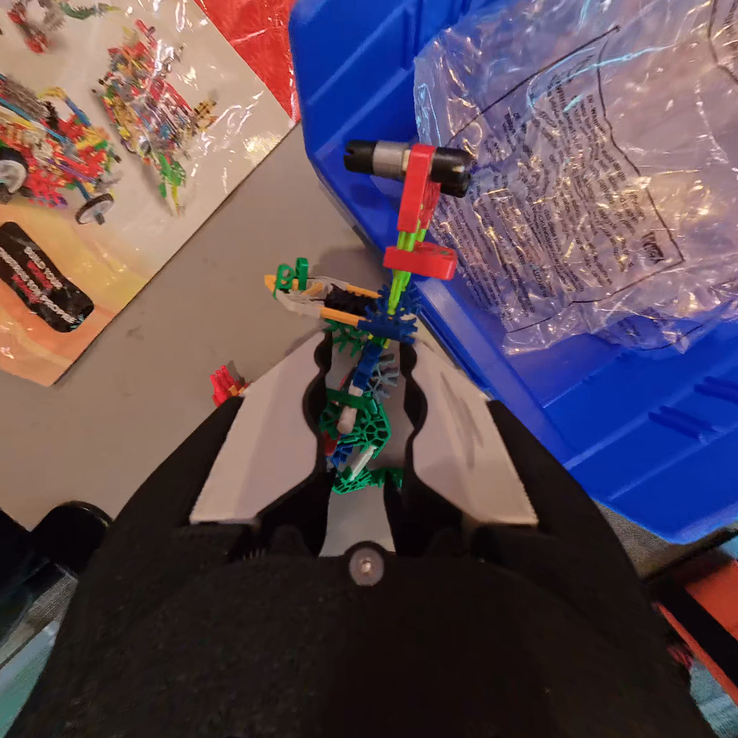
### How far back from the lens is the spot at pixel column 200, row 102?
In camera coordinates, the spot at pixel column 200, row 102 has a depth of 179 mm.

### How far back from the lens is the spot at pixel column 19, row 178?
In camera coordinates, the spot at pixel column 19, row 178 has a depth of 187 mm.

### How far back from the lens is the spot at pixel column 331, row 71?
In camera coordinates, the spot at pixel column 331, row 71 has a depth of 107 mm.

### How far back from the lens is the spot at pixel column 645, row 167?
In camera coordinates, the spot at pixel column 645, row 167 has a depth of 132 mm.

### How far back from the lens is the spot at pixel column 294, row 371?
In camera coordinates, the spot at pixel column 294, row 371 has a depth of 106 mm.

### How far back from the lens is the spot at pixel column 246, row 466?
In camera coordinates, the spot at pixel column 246, row 466 has a depth of 73 mm.

